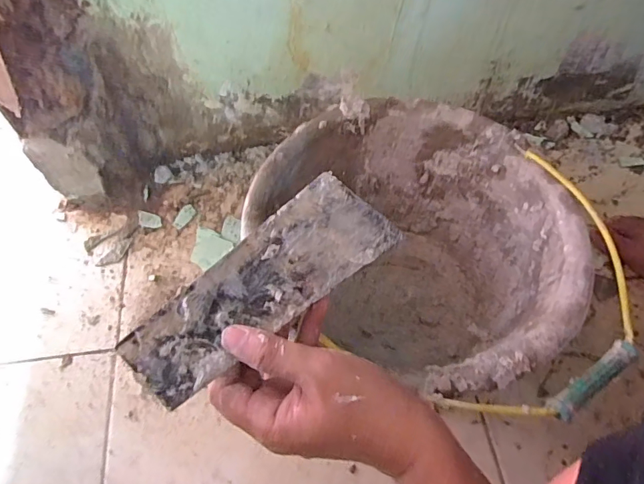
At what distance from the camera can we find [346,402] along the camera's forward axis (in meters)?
0.245

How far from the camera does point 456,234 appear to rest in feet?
1.752

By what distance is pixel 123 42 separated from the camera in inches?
20.44

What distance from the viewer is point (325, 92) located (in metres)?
0.619

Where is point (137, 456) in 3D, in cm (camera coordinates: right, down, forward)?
(-19.8, 23.0, 48.7)

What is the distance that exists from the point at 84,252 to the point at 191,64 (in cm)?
28.3

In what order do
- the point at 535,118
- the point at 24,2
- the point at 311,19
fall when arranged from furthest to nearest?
the point at 535,118 → the point at 311,19 → the point at 24,2

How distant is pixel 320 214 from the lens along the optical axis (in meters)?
0.357

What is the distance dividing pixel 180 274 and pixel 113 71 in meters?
0.252

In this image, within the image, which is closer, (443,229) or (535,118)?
(443,229)

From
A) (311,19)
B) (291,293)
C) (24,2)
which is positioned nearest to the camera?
(291,293)

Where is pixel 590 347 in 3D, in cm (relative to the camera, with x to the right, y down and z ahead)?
(32.0, 12.6, 54.0)

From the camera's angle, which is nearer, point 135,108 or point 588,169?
point 135,108

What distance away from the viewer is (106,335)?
0.545 m

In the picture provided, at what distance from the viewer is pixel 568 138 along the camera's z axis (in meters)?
0.696

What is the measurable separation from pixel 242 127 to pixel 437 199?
0.295 metres

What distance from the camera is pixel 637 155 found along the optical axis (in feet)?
2.237

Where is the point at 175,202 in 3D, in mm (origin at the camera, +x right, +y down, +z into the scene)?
(-208, -56, 643)

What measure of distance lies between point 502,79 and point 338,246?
451 millimetres

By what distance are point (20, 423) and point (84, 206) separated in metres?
0.288

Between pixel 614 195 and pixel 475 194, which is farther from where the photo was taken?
pixel 614 195

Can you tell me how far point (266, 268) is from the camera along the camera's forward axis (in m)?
0.317

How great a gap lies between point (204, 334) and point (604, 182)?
62.7 cm
